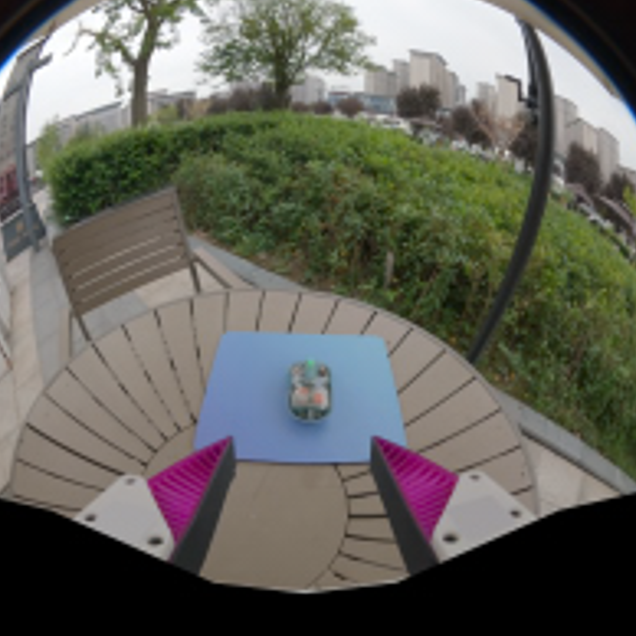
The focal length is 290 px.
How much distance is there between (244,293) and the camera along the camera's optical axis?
53.3 centimetres

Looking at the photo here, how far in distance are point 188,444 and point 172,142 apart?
351.0cm

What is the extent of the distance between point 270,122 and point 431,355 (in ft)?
11.624

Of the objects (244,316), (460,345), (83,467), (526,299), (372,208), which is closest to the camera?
(83,467)

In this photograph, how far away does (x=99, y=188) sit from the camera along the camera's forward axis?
212.2 cm

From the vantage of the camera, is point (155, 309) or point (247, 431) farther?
point (155, 309)

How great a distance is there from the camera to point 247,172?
7.110ft

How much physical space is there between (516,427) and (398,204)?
147.6 centimetres

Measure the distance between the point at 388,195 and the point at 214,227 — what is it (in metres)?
1.457

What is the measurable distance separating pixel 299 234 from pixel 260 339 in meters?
1.622

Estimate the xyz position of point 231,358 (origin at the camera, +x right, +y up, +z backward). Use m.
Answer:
(-0.127, -0.059, -0.403)

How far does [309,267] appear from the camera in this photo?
77.14 inches

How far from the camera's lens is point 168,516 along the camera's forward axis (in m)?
0.073

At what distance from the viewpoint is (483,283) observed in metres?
1.263

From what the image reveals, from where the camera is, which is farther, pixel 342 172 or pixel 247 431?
pixel 342 172

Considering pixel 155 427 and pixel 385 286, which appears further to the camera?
pixel 385 286

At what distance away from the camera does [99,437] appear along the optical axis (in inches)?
10.92

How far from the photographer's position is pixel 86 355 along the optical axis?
1.249ft

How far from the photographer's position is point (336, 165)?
178.1 cm

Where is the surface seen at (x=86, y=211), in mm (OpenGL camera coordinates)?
(-2459, 1205, -2143)

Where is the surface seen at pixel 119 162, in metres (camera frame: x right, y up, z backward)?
(-2.077, 1.714, -2.139)

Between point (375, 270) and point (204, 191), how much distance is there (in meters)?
1.615

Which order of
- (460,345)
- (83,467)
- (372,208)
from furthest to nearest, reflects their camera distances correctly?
(372,208), (460,345), (83,467)
